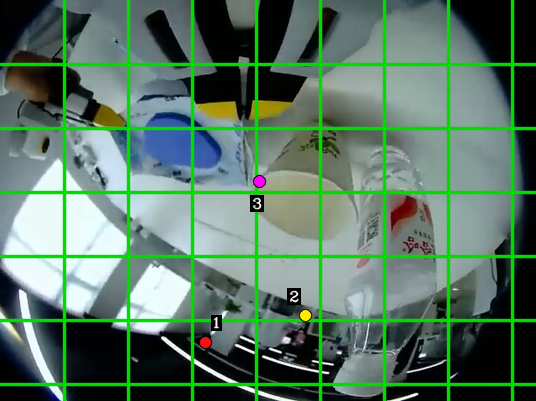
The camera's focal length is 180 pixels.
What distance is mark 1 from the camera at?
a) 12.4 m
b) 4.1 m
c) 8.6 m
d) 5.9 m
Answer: b
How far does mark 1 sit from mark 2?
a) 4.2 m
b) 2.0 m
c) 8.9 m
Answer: a
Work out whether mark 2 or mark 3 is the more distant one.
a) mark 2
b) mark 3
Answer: a
